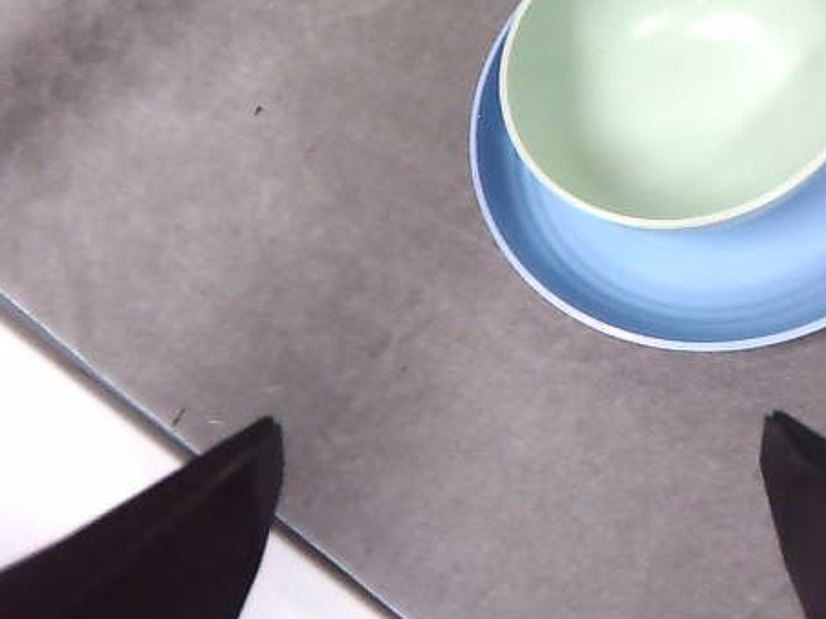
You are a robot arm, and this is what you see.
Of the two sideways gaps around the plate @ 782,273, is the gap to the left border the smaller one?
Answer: no
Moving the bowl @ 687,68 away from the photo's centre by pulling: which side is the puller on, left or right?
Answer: right
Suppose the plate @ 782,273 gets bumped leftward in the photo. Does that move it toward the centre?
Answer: yes
